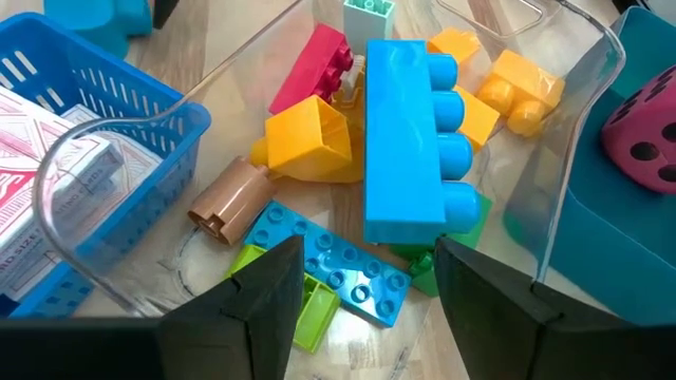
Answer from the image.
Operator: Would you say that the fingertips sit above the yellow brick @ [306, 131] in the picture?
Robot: nope
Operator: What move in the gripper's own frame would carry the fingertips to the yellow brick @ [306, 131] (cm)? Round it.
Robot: 3 centimeters left; 2 centimeters up; 9 centimeters forward
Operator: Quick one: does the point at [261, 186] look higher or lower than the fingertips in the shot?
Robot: higher
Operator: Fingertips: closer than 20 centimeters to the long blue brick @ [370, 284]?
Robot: yep
